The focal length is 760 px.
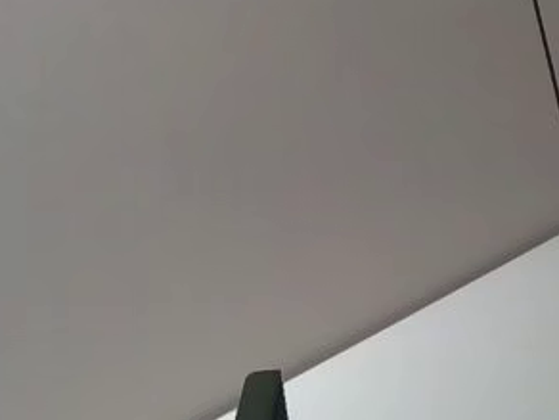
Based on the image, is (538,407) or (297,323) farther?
(297,323)

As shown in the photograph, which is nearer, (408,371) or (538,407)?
(538,407)

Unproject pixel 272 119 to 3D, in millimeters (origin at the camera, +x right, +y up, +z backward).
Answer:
(-4, 60, -509)

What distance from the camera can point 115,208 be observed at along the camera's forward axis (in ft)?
1.603

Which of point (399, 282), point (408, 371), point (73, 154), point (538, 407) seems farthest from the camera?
point (399, 282)

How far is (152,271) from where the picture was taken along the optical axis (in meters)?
0.504

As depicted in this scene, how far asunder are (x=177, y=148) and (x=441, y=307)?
0.763ft

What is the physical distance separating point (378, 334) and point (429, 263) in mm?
66

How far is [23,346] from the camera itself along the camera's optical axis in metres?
0.495

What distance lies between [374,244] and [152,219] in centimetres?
16.0

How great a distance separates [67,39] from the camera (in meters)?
0.469

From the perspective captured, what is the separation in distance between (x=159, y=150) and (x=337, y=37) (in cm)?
14.2

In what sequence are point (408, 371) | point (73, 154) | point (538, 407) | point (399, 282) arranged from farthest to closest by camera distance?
point (399, 282)
point (408, 371)
point (73, 154)
point (538, 407)

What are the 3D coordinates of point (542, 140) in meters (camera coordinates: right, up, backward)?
(0.211, 0.054, -0.584)

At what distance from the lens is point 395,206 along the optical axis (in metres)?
0.553

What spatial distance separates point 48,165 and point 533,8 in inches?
14.30

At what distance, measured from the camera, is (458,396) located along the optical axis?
1.561ft

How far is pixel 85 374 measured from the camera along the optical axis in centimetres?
50.8

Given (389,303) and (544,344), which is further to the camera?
(389,303)

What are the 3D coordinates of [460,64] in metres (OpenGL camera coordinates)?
(0.134, 0.108, -0.546)

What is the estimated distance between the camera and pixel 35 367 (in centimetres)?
50.0

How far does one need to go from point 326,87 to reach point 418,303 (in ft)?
0.602

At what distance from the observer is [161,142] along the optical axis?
49.0 cm
